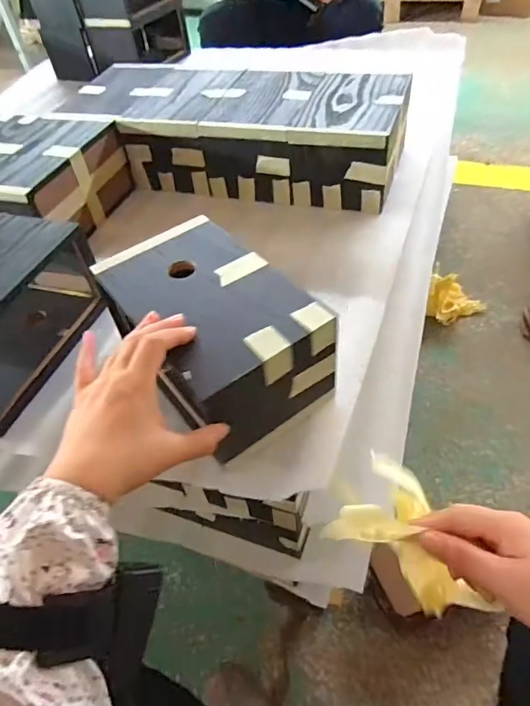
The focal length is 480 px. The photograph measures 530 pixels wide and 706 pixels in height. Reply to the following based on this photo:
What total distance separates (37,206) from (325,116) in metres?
0.40

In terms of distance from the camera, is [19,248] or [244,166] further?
[244,166]

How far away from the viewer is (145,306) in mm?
418

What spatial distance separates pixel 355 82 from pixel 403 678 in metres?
0.90

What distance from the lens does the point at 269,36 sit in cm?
166.6

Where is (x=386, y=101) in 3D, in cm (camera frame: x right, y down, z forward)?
(16.7, -34.7, 65.8)

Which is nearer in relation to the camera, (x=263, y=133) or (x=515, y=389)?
(x=263, y=133)

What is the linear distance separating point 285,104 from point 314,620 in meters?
0.80

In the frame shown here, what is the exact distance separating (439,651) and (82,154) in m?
0.90

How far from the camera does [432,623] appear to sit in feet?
2.44

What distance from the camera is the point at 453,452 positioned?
105.5 cm

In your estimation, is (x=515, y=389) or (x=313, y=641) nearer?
(x=313, y=641)

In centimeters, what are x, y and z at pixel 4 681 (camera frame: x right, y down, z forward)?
(-13.2, 16.6, 24.2)

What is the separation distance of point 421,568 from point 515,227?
143.7 centimetres

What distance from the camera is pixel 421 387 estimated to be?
107.7 centimetres

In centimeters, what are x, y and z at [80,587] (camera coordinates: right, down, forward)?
(-10.8, 13.7, 27.8)

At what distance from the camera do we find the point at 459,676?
703 mm

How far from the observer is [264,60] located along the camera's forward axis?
4.116 ft

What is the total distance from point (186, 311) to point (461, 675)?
68.9cm

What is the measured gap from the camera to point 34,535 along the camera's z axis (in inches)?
10.75

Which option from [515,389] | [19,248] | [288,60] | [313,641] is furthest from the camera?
[288,60]

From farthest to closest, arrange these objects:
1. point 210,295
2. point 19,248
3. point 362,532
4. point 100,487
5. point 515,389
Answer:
point 515,389 → point 19,248 → point 210,295 → point 362,532 → point 100,487

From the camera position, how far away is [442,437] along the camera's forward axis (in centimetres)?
108.7
